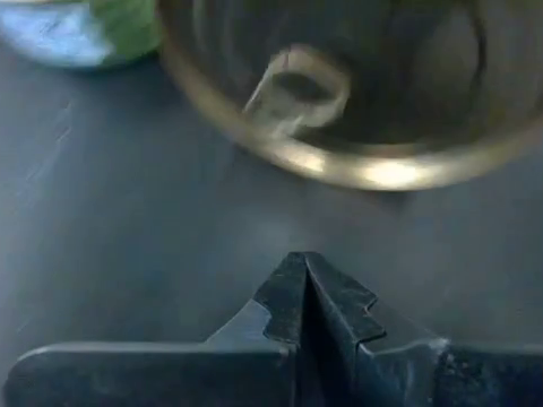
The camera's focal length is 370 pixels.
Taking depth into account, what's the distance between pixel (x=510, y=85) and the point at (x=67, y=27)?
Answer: 146mm
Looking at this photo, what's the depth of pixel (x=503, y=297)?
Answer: 106mm
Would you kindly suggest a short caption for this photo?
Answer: Gripper near a gold-rimmed round container
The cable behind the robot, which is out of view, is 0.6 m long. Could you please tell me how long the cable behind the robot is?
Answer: The cable behind the robot is 0.6 m long.
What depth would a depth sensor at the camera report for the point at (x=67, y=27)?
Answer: 111mm
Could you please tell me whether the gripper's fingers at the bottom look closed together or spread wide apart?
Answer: Closed together
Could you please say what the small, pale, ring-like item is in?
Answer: The round container with the gold-coloured rim
